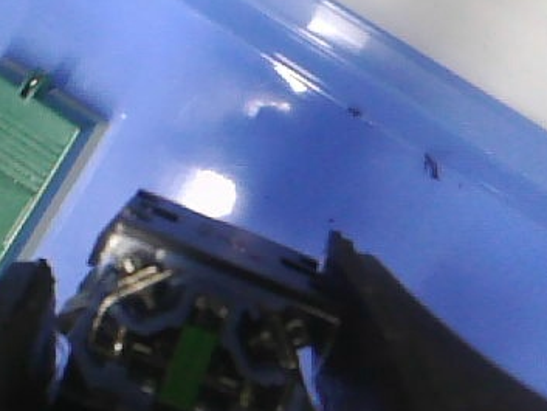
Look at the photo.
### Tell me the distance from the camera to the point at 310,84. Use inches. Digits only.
9.7

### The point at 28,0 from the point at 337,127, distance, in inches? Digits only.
4.5

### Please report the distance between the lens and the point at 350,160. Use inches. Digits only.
9.9

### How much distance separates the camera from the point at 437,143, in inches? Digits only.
9.3

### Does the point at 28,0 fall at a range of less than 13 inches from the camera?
Yes.

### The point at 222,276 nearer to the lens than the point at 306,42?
Yes.

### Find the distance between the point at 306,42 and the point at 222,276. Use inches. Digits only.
5.0

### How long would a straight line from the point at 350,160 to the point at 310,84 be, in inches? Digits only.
1.1

